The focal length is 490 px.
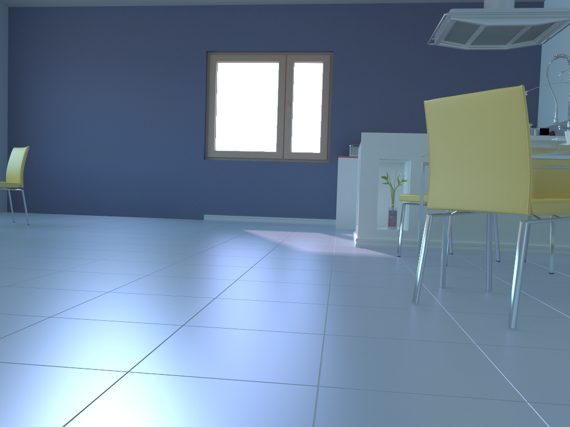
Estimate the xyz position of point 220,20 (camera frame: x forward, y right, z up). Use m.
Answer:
(5.72, -0.74, 2.24)

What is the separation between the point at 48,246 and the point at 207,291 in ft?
5.37

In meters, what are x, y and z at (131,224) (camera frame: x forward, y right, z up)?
(4.84, -1.50, -0.11)

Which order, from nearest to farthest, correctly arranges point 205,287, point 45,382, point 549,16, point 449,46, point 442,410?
point 442,410
point 45,382
point 205,287
point 549,16
point 449,46

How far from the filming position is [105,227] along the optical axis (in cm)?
443

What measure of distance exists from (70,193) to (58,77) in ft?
4.61

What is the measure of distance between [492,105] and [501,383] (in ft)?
2.70

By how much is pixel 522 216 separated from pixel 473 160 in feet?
6.76

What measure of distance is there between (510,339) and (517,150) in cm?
54

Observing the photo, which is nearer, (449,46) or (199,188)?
(449,46)

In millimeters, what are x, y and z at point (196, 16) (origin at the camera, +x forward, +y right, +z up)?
(5746, -1027, 2297)

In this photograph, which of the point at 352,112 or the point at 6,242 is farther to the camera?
the point at 352,112

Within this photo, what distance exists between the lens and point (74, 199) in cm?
601

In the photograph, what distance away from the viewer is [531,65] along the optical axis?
17.6ft

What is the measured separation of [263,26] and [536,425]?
18.0ft

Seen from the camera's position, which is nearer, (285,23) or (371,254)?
(371,254)

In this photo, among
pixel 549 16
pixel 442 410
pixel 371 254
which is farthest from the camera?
pixel 549 16

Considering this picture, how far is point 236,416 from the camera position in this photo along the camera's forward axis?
2.71 ft

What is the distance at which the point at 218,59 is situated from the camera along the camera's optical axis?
19.0ft

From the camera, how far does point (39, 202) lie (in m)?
6.06

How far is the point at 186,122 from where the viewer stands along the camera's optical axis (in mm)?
5817

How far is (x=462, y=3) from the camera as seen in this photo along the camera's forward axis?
5411 millimetres

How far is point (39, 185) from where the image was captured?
6059 millimetres
